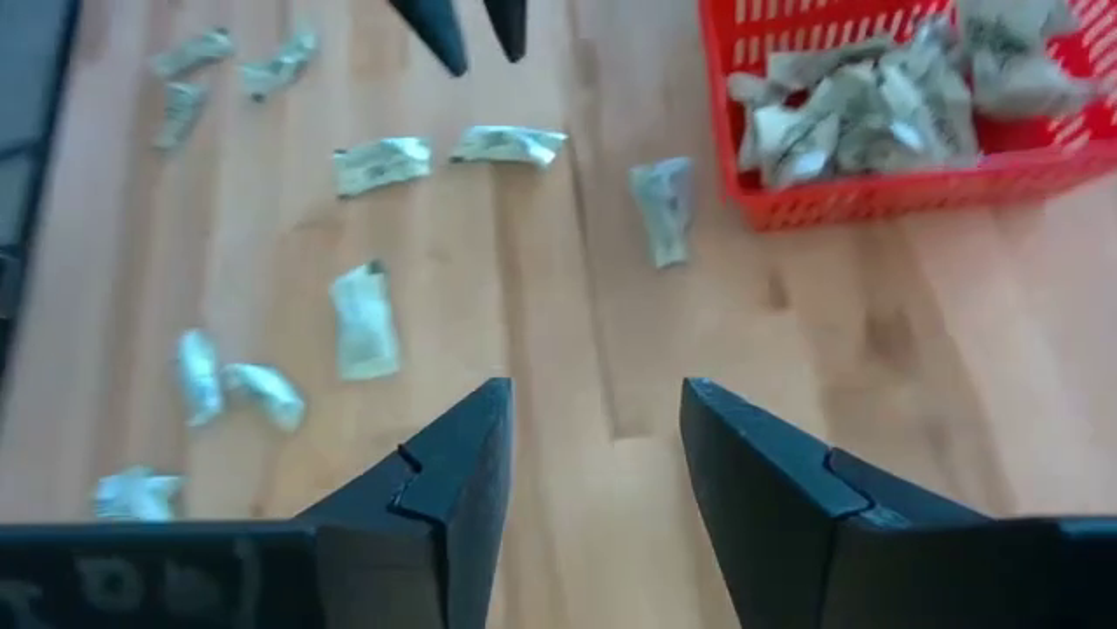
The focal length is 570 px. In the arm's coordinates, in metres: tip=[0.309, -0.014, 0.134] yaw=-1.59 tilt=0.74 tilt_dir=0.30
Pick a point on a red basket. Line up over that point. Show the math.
Red basket: pixel (1049, 154)
Spot straight below the gripper: (674, 464)
Gap right in the picture ≈ 0.134 m
Gap up in the picture ≈ 0.094 m
Picture right, in the arm's axes = (cos(yaw), sin(yaw)) = (cos(-1.59), sin(-1.59)) = (-0.019, -1.000)
Picture up, in the arm's axes = (-sin(yaw), cos(yaw)) = (1.000, -0.019)
Move = gap right * picture right + gap up * picture up = 0.134 * (-0.019, -1.000) + 0.094 * (1.000, -0.019) = (0.091, -0.136) m
Target = tip + move = (0.309, -0.014) + (0.091, -0.136) = (0.400, -0.150) m
Distance to move = sqrt(0.091^2 + (-0.136)^2) = 0.164 m
Already lined up (within 0.02 m)? 0.164 >= 0.02, so no
